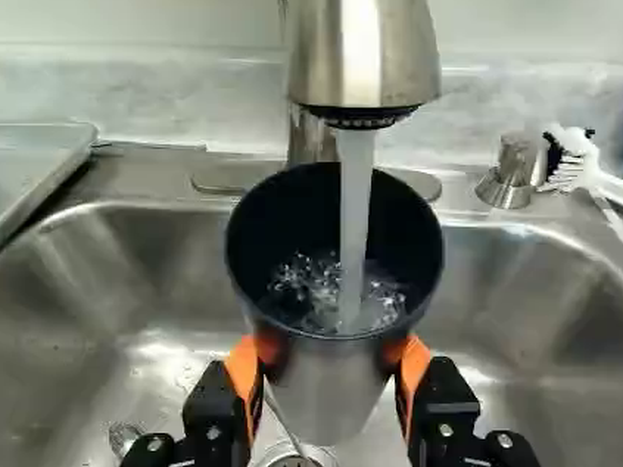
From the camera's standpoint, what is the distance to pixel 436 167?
1.330 ft

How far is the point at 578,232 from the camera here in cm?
32.1

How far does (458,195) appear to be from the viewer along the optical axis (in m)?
0.36

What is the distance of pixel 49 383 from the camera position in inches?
13.88

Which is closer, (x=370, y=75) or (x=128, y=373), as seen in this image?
(x=370, y=75)

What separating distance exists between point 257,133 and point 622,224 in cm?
39.1

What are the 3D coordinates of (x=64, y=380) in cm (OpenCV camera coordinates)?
(-26.7, 15.9, 37.0)

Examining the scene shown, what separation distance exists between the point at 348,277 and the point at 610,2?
16.18 inches

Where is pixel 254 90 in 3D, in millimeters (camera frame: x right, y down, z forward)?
(-63, -153, 414)

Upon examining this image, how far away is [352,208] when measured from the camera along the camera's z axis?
131 mm

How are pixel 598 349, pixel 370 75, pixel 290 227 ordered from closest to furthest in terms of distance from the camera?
pixel 370 75, pixel 290 227, pixel 598 349

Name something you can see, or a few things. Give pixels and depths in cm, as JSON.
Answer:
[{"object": "faucet", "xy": [364, 18], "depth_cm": 11.0}]

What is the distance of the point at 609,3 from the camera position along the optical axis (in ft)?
1.14

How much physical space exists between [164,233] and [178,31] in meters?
0.21

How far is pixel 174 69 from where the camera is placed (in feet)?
1.35

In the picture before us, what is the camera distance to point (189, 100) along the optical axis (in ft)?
1.40

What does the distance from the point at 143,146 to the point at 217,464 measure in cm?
42.3

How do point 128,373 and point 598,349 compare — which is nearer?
point 598,349
